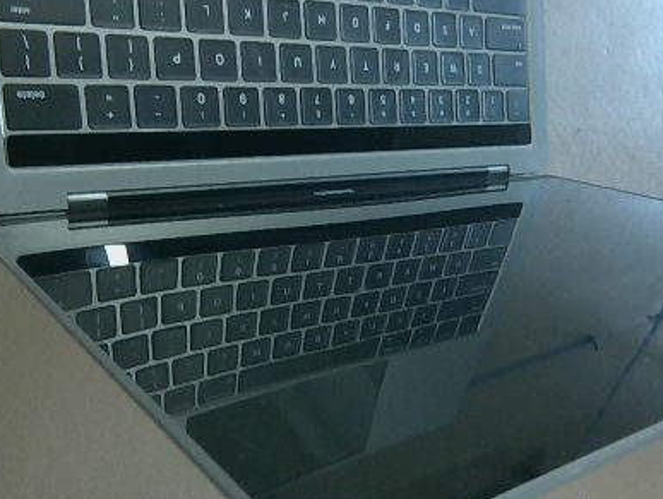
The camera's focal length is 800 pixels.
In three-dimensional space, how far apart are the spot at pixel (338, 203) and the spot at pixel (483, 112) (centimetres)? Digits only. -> 11.4
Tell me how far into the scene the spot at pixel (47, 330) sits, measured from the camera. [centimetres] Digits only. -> 29.6
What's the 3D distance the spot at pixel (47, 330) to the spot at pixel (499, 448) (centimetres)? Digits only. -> 19.9
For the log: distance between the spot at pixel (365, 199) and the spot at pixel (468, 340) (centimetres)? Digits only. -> 16.3
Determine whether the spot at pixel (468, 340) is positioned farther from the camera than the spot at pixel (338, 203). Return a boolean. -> false
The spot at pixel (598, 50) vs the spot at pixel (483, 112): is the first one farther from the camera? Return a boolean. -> true
